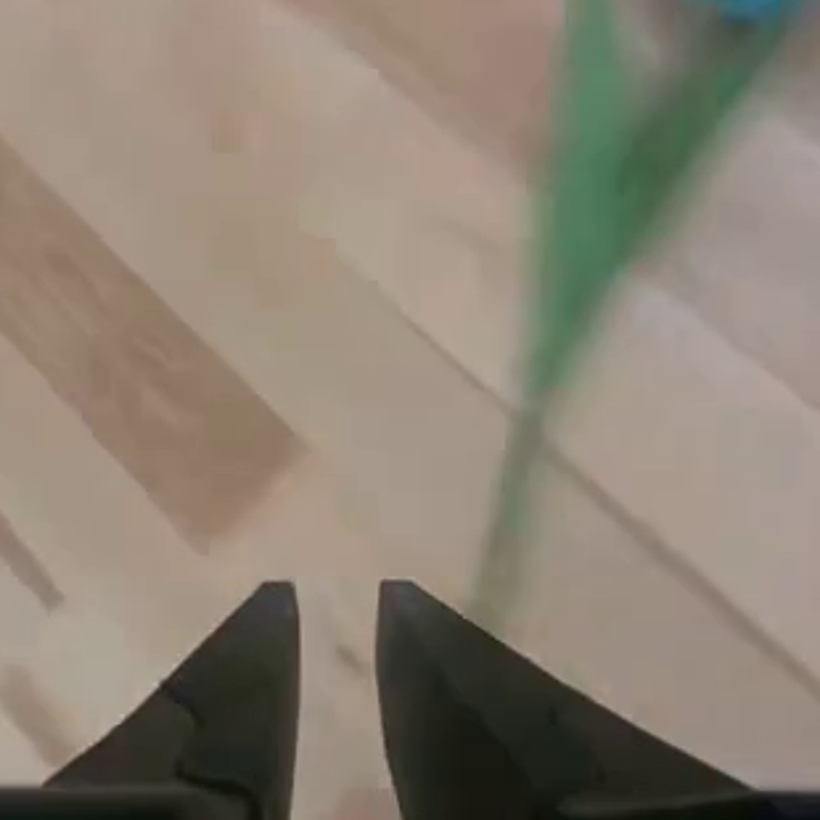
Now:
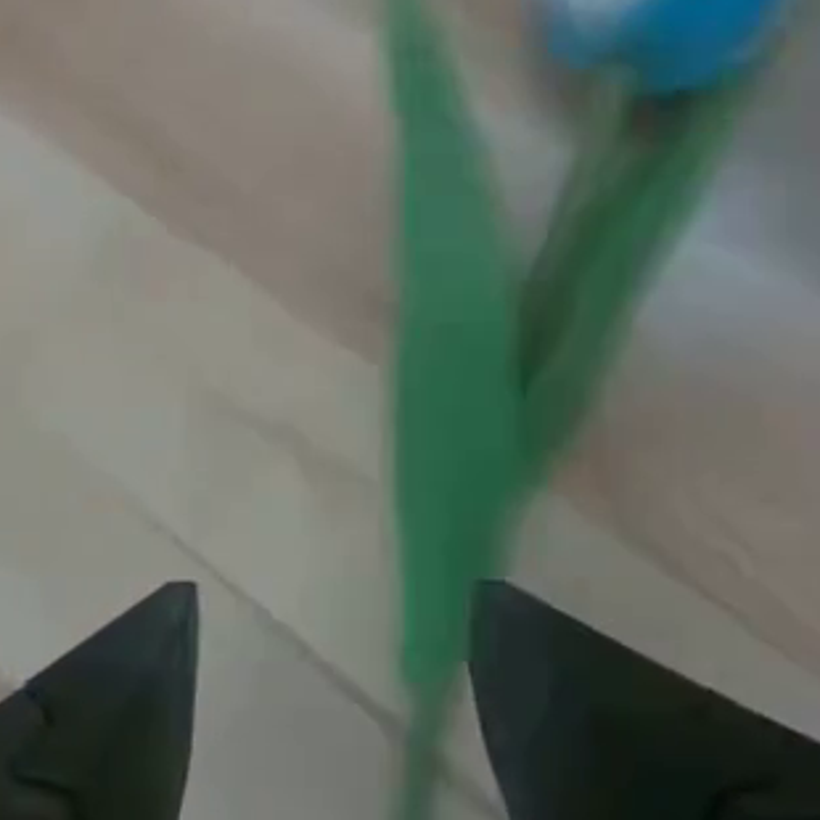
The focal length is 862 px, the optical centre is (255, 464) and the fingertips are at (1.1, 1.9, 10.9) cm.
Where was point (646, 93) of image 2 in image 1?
[724, 11]
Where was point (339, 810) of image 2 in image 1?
[470, 472]
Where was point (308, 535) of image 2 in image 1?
[477, 300]
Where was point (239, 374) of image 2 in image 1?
[448, 199]
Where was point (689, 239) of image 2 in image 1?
[759, 115]
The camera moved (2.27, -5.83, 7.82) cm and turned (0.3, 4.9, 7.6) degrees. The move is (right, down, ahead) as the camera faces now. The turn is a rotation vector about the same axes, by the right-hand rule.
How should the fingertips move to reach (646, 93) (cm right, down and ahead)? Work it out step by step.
In image 1: (724, 11)
Lens distortion: small
With the camera's turn undone = (724, 11) rotated by (-0.3, -4.9, -7.6) degrees = (572, -17)
Disparity in y = -17 - 93 = -110 px
Pixels from centre = -17 - 464 = -481 px
Depth = (focal length * move down - pixels from centre * move ahead) / disparity = (862 * (-5.83) - (-481) * 7.82) / (-110) = (-5025.46 - (-3761.42)) / (-110) = -1264.04 / (-110) = 11.5 cm
Right of the camera = (x - centre x) * depth / focal length = (646 - 255) * 11.5 / 862 = 5.2 cm
Down from the camera = (y - centre y) * depth / focal length = (93 - 464) * 11.5 / 862 = -4.9 cm
Offset = (right, down, depth) - fingertips = (5.2, -4.9, 11.5) - (1.1, 1.9, 10.9) = (4.1, -6.8, 0.6) cm
Between the fingers? no
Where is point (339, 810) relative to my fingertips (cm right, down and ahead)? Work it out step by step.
In image 1: (470, 472)
Lens distortion: small
With the camera's turn undone = (470, 472) rotated by (-0.3, -4.9, -7.6) degrees = (393, 453)
Disparity in y = 453 - 810 = -357 px
Pixels from centre = 453 - 464 = -11 px
Depth = (focal length * move down - pixels from centre * move ahead) / disparity = (862 * (-5.83) - (-11) * 7.82) / (-357) = (-5025.46 - (-86.02)) / (-357) = -4939.44 / (-357) = 13.8 cm
Right of the camera = (x - centre x) * depth / focal length = (339 - 255) * 13.8 / 862 = 1.3 cm
Down from the camera = (y - centre y) * depth / focal length = (810 - 464) * 13.8 / 862 = 5.5 cm
Offset = (right, down, depth) - fingertips = (1.3, 5.5, 13.8) - (1.1, 1.9, 10.9) = (0.2, 3.6, 2.9) cm
Between the fingers? no
